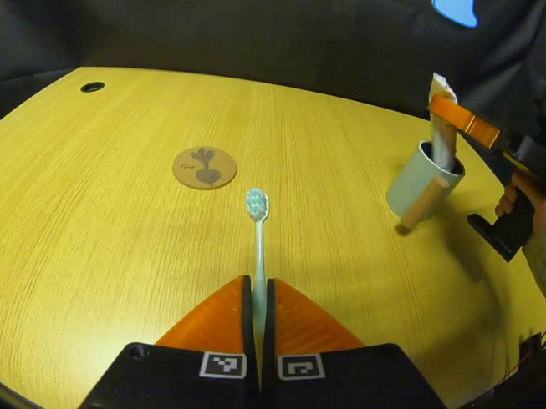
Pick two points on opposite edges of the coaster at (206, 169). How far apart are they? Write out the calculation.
True size: about 8.4 cm
Opposite edges: (172, 167), (236, 167)
Size in pixels = 236 - 172 = 64 px
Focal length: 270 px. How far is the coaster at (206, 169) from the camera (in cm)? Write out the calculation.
Depth = focal length * true size / size in pixels = 270 * 8.4 / 64 = 35.4 cm
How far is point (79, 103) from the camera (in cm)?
40.5
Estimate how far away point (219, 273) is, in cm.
22.9
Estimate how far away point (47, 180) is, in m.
0.261
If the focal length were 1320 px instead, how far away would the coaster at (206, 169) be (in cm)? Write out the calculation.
Depth = focal length * true size / size in pixels = 1320 * 8.4 / 64 = 173.2 cm
